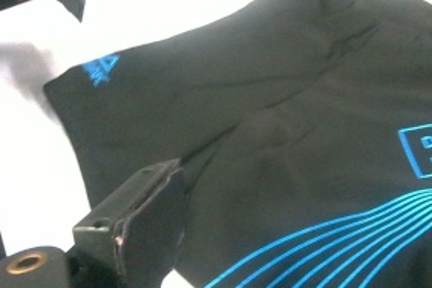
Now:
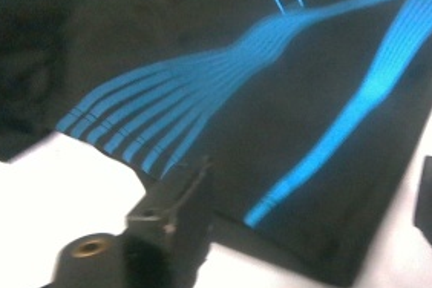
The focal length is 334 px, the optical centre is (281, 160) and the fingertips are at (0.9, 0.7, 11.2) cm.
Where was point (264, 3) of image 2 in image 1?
[400, 168]
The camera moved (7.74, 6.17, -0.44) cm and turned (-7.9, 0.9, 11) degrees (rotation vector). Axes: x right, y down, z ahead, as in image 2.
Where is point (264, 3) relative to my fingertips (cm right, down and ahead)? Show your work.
Match in image 1: (400, 168)
Lens distortion: small
Corrected for the turn = (400, 168) rotated by (7.9, -0.9, -11) degrees = (390, 100)
Disparity in x = 390 - 264 = 126 px
Pixels from centre = 390 - 281 = 109 px
Depth = (focal length * move right - pixels from centre * move ahead) / disparity = (334 * 7.74 - 109 * (-0.44)) / 126 = (2585.16 - (-47.96)) / 126 = 2633.12 / 126 = 20.9 cm
Right of the camera = (x - centre x) * depth / focal length = (264 - 281) * 20.9 / 334 = -1.1 cm
Down from the camera = (y - centre y) * depth / focal length = (3 - 160) * 20.9 / 334 = -9.8 cm
Offset = (right, down, depth) - fingertips = (-1.1, -9.8, 20.9) - (0.9, 0.7, 11.2) = (-2.0, -10.5, 9.7) cm
If I closed now, would that point be between the fingertips? no
